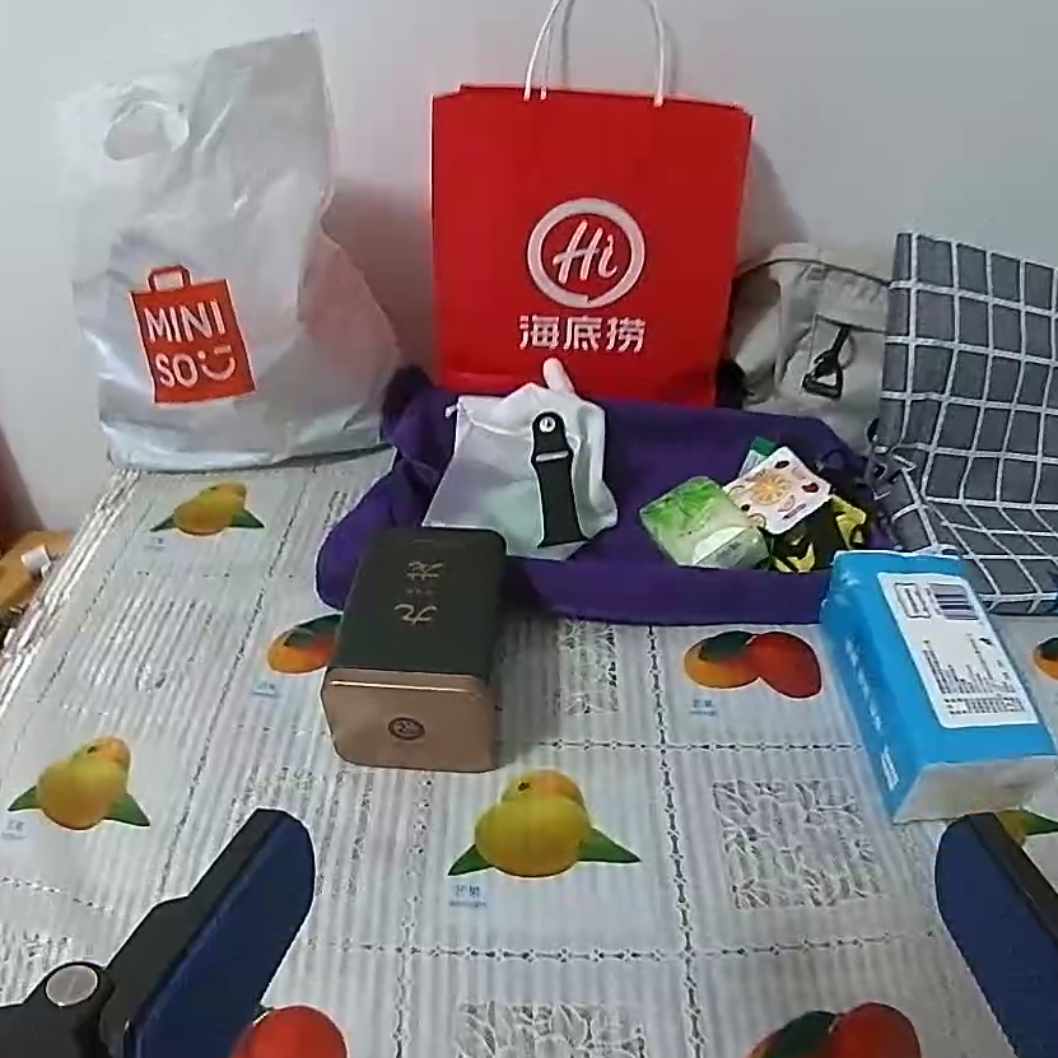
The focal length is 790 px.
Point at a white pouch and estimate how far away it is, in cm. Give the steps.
Location: (521, 476)
Endpoints: (455, 437), (602, 476)
Size in the image = √((602 - 455)² + (476 - 437)²) = 152 px
Real size ≈ 10.2 cm
Depth = focal length × real size / size in the image = 790 × 10.2 / 152 = 53.0 cm
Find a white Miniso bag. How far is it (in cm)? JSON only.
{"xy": [238, 344], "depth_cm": 46.2}
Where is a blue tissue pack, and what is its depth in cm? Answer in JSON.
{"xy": [938, 700], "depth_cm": 37.3}
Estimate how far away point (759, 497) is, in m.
0.524
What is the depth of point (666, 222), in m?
0.523
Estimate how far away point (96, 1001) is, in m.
0.061
